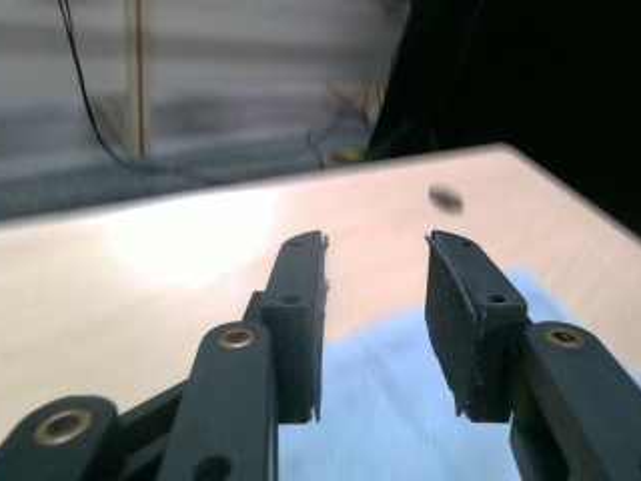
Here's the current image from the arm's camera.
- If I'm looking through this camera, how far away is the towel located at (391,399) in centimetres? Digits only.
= 32.5
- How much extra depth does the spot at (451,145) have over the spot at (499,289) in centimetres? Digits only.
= 153.4
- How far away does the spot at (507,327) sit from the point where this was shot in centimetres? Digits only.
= 7.2
